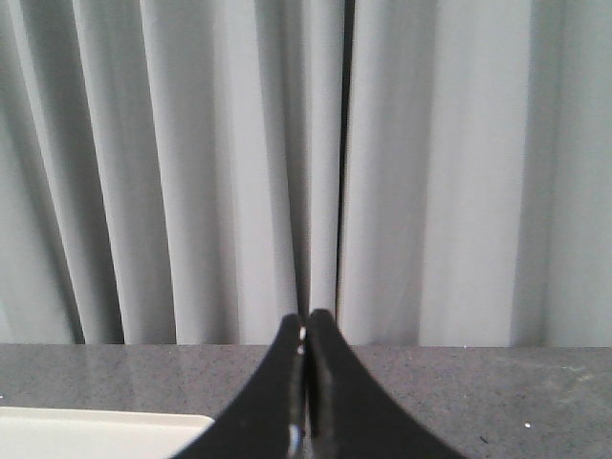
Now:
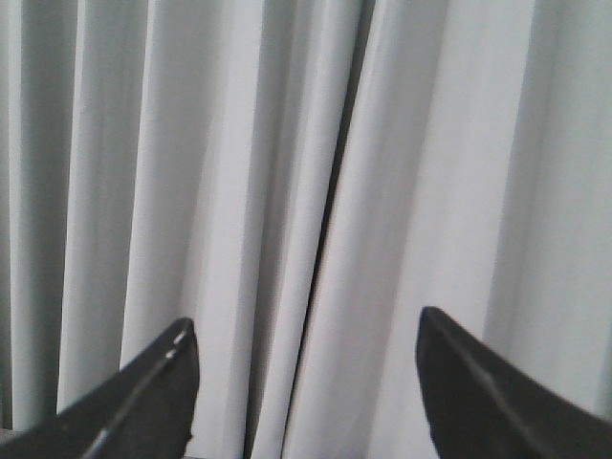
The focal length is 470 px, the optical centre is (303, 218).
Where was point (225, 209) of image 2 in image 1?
[242, 103]
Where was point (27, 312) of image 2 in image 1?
[75, 235]
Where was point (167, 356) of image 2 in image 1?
on the gripper
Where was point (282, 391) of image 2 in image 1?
[327, 275]
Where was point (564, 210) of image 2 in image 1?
[598, 44]
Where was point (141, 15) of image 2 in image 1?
out of view
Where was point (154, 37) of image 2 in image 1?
out of view
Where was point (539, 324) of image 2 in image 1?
[582, 171]
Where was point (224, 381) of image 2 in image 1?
[269, 272]
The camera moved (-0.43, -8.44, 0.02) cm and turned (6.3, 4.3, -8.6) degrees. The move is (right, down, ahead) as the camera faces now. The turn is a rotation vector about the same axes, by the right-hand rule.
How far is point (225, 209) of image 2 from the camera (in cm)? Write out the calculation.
In image 1: (242, 103)
Lens distortion: small
Without the rotation = (242, 103) rotated by (-6.3, -4.3, 8.6) degrees = (221, 145)
Parallax in y = 145 - 209 = -64 px
Pixels from centre = 145 - 218 = -73 px
Depth = (focal length * move down - pixels from centre * move ahead) / parallax = (470 * (-8.44) - (-73) * 0.02) / (-64) = (-3966.8 - (-1.46)) / (-64) = -3965.34 / (-64) = 62.0 cm
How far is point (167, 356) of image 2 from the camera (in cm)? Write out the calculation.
In image 1: it moves with the camera, so can't triangulate
Estimated depth: about 9.1 cm
